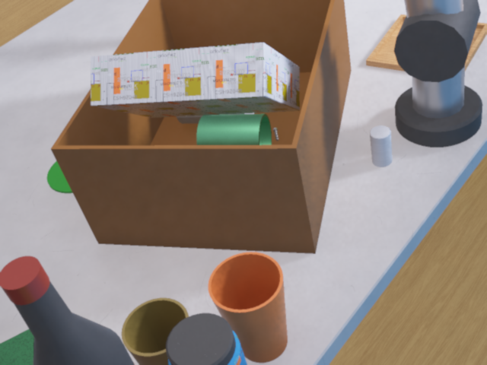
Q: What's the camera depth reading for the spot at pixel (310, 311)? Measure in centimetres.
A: About 75.2 centimetres
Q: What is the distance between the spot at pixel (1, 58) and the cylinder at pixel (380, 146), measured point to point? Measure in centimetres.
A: About 86.8 centimetres
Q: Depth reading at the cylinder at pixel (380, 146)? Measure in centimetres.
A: About 87.9 centimetres
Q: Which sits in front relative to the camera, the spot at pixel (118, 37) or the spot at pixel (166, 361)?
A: The spot at pixel (166, 361)
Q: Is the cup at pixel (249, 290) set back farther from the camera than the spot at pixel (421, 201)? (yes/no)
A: No
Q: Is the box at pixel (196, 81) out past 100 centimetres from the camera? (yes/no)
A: No
